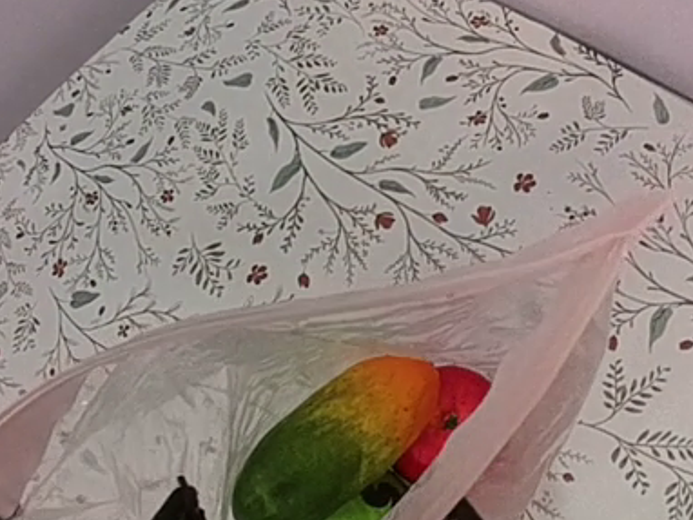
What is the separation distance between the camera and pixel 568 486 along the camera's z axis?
347mm

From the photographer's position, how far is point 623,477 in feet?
1.11

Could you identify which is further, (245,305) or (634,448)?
(245,305)

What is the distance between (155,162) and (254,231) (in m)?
0.14

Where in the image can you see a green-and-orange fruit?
(332,441)

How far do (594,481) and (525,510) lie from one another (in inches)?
1.78

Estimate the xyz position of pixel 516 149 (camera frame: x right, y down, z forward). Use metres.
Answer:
(0.130, -0.082, 0.454)

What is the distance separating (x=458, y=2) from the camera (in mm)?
534

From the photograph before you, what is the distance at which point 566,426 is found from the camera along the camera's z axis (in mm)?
362

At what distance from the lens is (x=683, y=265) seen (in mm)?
380

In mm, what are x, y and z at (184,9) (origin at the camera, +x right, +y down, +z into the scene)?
(-185, -285, 650)

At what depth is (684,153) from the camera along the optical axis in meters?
0.41

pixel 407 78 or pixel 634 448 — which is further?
pixel 407 78

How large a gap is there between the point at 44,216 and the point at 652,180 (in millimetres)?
550

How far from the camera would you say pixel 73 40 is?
69.3 cm

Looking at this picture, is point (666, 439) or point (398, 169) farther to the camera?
point (398, 169)

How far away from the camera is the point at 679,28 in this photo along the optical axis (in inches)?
15.54

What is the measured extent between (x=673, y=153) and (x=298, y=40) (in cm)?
35.9
